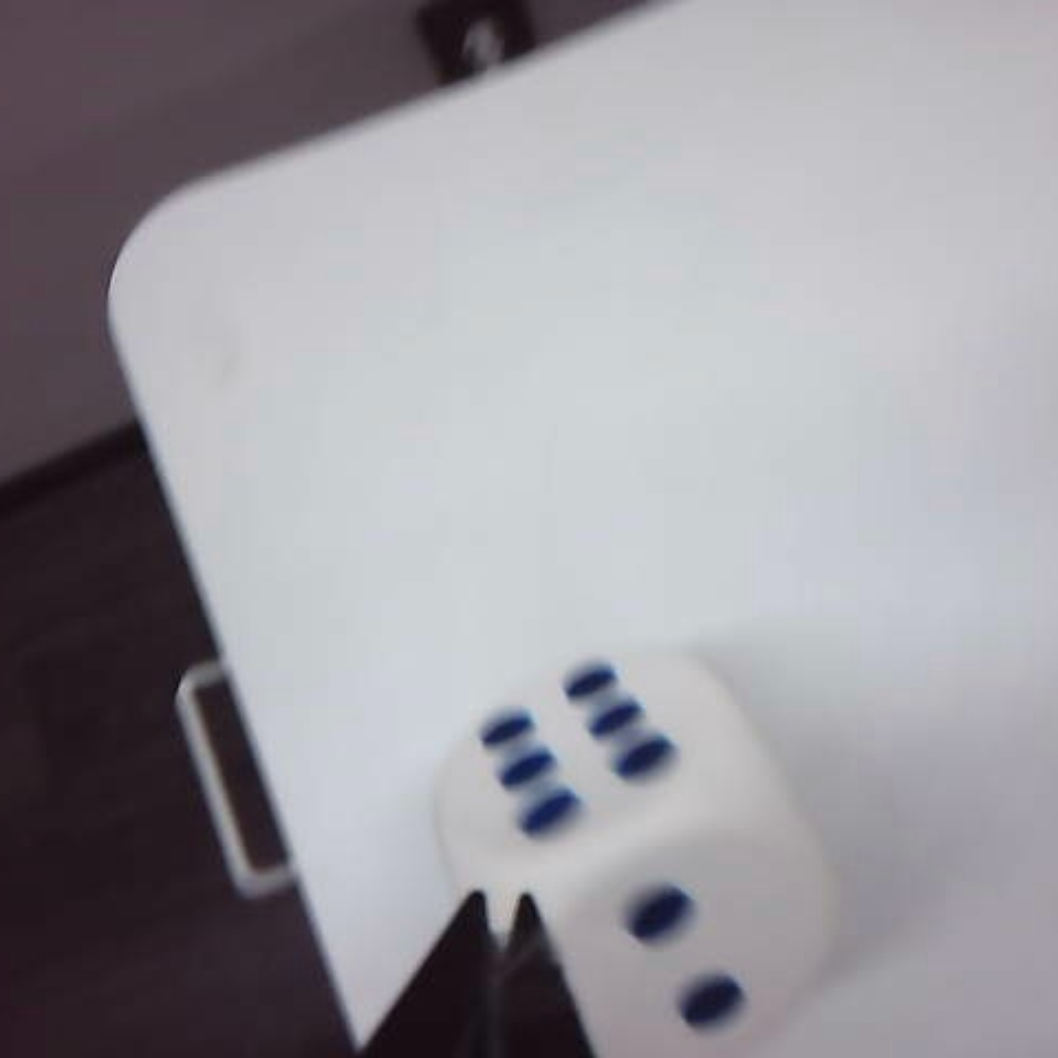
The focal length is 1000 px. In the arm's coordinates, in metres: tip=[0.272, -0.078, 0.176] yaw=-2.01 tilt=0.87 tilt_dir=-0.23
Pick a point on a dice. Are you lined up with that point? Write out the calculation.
Dice: pixel (631, 849)
Where the gripper would land if it went straight down: (687, 910)
Error right in the picture ~ -0.010 m
Error up in the picture ~ 0.012 m
Picture right, in the arm's axes = (cos(yaw), sin(yaw)) = (cos(-2.01), sin(-2.01)) = (-0.425, -0.905)
Picture up, in the arm's axes = (-sin(yaw), cos(yaw)) = (0.905, -0.425)
Move = error right * picture right + error up * picture up = -0.010 * (-0.425, -0.905) + 0.012 * (0.905, -0.425) = (0.015, 0.004) m
Goal = tip + move = (0.272, -0.078) + (0.015, 0.004) = (0.287, -0.074) m
Length of the move = sqrt(0.015**2 + 0.004**2) = 0.016 m
Lined up (within 0.02 m)? 0.016 < 0.02, so yes
